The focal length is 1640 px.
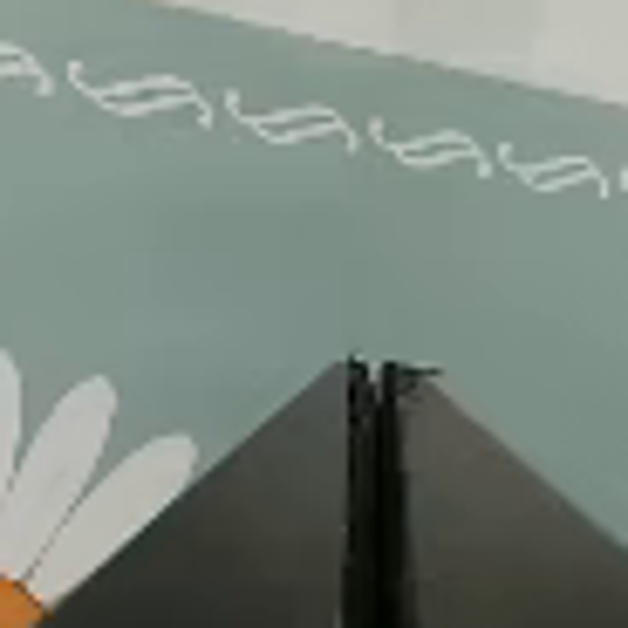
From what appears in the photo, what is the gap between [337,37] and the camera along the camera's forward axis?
349 mm

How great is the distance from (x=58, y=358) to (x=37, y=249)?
0.022 meters

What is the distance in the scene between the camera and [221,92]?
337 mm

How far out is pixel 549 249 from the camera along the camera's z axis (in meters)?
0.381

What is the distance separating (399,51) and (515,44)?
0.032m

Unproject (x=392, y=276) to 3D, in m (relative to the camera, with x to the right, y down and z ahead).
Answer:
(0.017, -0.008, 0.361)

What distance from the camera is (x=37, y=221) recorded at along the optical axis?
0.320 m

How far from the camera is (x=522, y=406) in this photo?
0.380 metres

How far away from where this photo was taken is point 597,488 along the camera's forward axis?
0.393m

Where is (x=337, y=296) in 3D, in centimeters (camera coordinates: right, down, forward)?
(0.5, -0.4, 35.4)

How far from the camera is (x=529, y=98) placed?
0.375 m

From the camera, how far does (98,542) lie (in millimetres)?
331

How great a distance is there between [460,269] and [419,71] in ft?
0.150

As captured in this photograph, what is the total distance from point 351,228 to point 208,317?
1.51 inches

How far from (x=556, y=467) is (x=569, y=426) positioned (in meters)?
0.010

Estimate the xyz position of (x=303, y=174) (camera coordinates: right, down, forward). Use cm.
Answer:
(-0.2, -3.0, 34.8)

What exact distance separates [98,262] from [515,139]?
10.5 centimetres

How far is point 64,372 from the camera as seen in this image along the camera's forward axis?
0.325 metres
